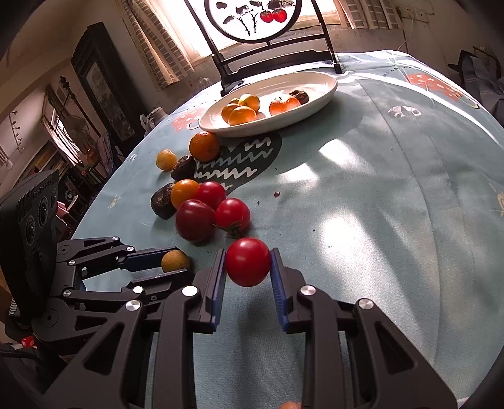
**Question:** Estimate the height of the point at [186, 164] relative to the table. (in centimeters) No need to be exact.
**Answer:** It's 2 cm up.

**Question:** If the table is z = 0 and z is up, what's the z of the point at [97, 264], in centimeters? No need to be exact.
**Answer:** Its height is 6 cm.

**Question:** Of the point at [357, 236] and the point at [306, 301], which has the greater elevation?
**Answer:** It's the point at [306, 301].

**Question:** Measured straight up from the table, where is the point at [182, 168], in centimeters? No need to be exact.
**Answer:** It's 2 cm up.

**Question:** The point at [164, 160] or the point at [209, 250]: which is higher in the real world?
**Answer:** The point at [164, 160] is higher.

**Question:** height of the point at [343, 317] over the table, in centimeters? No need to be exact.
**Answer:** It's 4 cm up.

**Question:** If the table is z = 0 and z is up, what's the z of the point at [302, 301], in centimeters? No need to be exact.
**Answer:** Its height is 4 cm.

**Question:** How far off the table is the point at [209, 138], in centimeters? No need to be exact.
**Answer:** Its height is 3 cm.

